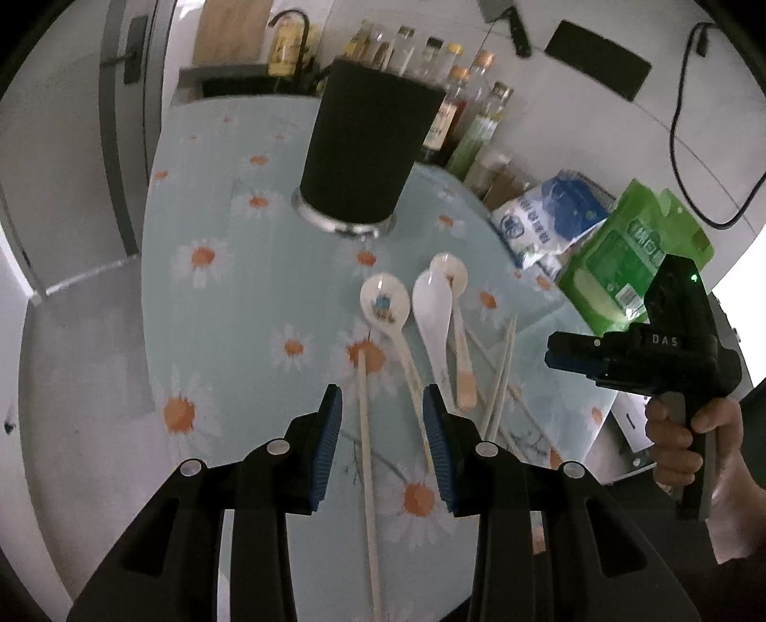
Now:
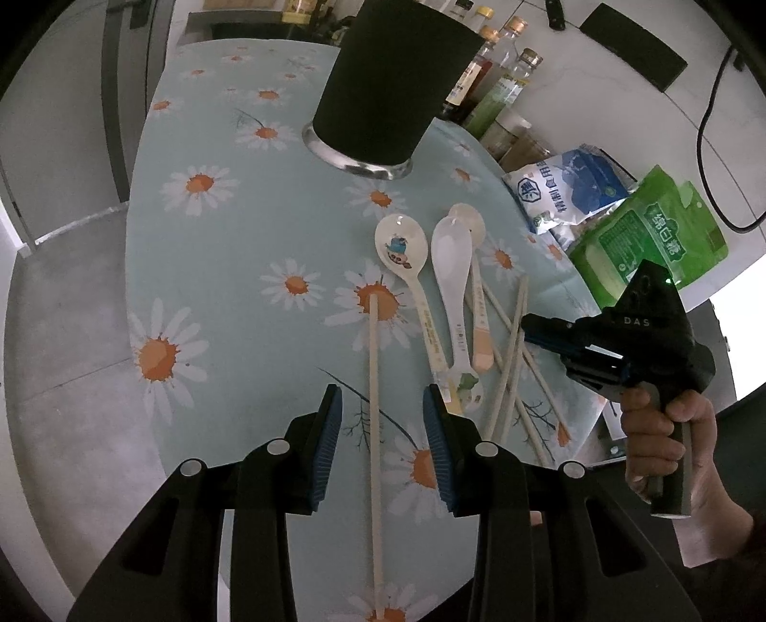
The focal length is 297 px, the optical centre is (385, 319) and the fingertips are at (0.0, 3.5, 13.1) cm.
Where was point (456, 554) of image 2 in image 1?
[452, 575]
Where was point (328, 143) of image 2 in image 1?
[316, 207]
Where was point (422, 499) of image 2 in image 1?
[415, 527]
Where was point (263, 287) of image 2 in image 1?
[265, 352]
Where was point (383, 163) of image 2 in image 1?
[367, 222]
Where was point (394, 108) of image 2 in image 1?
[370, 172]
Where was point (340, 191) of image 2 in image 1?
[328, 255]
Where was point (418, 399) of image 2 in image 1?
[406, 439]
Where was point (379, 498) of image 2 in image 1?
[374, 528]
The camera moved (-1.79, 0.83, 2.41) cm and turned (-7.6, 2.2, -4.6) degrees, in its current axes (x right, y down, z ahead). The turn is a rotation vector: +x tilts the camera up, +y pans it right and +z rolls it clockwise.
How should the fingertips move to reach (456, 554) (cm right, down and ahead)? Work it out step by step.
Same point in image 1: (452, 575)
Lens distortion: too large to triangulate
Estimated depth: about 12.9 cm
Right of the camera: about 4.1 cm
Down from the camera: about 13.7 cm
From the fingertips = (right, down, depth) - fingertips = (4.1, 13.7, 12.9) - (0.0, 3.5, 13.1) = (4.1, 10.2, -0.2) cm
Between the fingers? no
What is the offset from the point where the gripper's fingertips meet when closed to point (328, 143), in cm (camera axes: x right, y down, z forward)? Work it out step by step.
Same point in image 1: (316, 207)
Lens distortion: too large to triangulate
Estimated depth: about 22.9 cm
Right of the camera: about -5.1 cm
Down from the camera: about -15.8 cm
From the fingertips = (right, down, depth) - fingertips = (-5.1, -15.8, 22.9) - (0.0, 3.5, 13.1) = (-5.1, -19.3, 9.8) cm
Between the fingers? no
